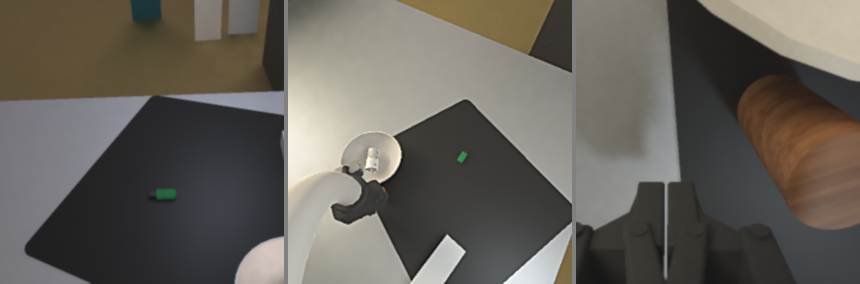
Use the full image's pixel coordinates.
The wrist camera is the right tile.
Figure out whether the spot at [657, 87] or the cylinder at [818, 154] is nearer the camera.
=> The cylinder at [818, 154] is in front.
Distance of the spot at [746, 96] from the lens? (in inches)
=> I'd say 4.4 in.
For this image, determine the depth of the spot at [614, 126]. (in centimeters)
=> Depth: 11.3 cm.
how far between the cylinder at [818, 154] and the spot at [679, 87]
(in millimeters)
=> ~54 mm
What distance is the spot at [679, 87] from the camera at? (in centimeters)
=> The camera is 11.0 cm from the spot at [679, 87].
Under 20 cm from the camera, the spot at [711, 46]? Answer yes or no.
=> Yes
